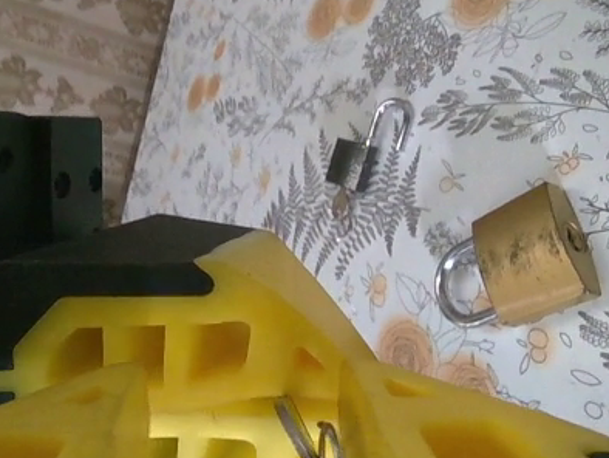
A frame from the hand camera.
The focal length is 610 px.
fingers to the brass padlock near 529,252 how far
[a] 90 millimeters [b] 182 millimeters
b
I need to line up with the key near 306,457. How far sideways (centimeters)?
Right: 1.0 centimeters.
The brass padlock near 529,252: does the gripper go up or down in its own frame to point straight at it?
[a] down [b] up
a
